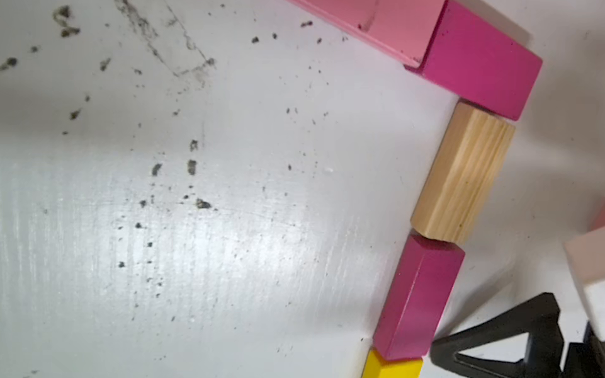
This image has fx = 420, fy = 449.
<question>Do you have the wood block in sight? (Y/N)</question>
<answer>Y</answer>
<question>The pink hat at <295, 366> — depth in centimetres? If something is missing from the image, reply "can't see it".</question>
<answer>can't see it</answer>
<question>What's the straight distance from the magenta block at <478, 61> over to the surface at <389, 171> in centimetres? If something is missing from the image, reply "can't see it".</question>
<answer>around 5.8 cm</answer>
